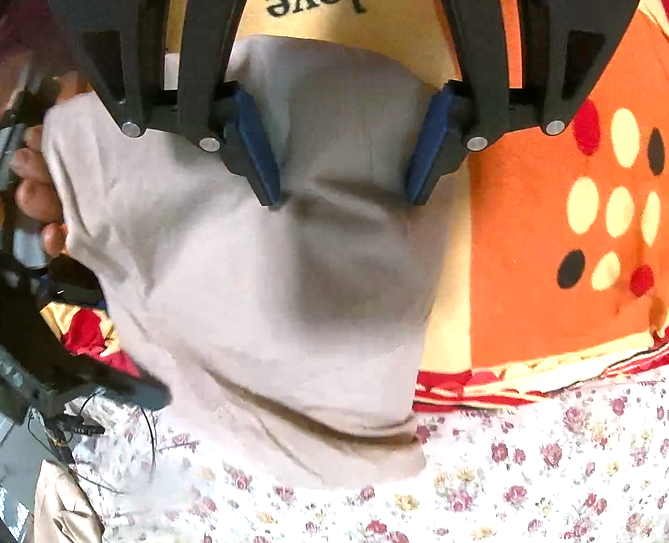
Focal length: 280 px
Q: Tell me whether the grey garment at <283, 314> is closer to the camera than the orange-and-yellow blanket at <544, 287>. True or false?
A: true
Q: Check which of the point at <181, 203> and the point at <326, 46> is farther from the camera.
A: the point at <181, 203>
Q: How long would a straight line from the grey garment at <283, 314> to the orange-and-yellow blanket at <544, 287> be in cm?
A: 18.1 cm
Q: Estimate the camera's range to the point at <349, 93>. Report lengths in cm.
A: 9.3 cm
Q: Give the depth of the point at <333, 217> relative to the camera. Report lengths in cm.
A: 11.6 cm
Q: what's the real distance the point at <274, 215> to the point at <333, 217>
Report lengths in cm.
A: 2.6 cm
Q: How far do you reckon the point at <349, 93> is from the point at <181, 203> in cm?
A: 10.0 cm
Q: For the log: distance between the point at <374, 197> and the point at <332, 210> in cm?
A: 1.8 cm
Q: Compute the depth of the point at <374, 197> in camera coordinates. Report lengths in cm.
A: 11.1 cm
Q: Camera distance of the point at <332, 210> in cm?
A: 11.5 cm
